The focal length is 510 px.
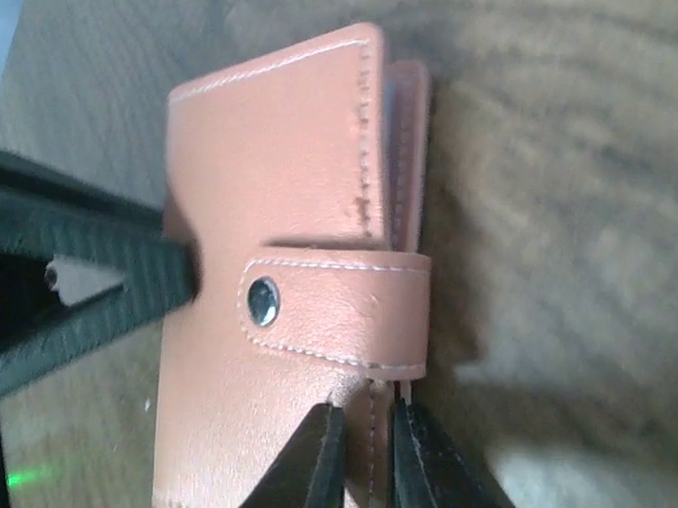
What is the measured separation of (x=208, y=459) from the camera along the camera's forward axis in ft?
0.393

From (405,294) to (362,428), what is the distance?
2.5 centimetres

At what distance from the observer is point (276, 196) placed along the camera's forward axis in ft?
0.351

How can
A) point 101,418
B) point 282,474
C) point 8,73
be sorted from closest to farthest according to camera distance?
point 282,474
point 101,418
point 8,73

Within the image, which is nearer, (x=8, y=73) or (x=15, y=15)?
(x=8, y=73)

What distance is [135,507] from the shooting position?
0.176 meters

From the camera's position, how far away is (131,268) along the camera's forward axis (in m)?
0.122

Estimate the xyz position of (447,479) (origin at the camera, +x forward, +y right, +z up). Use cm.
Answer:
(6.4, 1.4, -2.9)

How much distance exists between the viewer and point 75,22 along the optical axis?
282 millimetres

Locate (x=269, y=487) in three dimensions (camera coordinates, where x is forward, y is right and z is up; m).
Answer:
(0.063, -0.008, -0.029)

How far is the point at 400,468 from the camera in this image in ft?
0.243

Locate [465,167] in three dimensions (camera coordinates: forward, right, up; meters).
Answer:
(0.096, 0.024, 0.016)

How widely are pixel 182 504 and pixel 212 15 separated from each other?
0.494ft

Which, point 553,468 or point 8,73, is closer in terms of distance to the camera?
point 553,468

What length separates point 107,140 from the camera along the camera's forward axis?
0.228 meters

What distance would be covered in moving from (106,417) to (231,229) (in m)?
0.125

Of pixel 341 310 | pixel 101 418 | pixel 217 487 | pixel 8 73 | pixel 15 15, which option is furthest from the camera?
pixel 15 15

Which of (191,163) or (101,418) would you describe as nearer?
(191,163)

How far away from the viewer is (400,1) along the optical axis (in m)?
0.113

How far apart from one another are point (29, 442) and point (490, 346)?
261mm

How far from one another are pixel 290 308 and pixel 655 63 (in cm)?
7.3

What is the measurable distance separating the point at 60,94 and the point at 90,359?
158 millimetres

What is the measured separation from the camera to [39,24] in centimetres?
33.3
